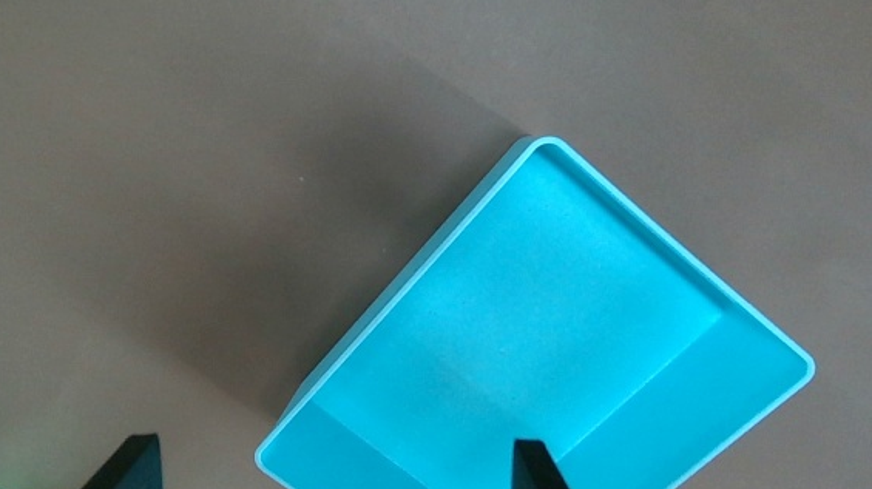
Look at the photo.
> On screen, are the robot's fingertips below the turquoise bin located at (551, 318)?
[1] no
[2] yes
2
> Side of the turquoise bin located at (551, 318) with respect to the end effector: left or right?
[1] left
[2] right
2
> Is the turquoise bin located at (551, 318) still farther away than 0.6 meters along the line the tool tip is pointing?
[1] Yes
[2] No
2
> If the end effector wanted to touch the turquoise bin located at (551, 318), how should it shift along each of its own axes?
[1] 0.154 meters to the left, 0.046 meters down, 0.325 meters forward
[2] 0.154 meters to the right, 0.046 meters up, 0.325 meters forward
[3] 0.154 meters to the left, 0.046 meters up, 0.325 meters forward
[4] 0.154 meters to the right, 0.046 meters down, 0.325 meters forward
4
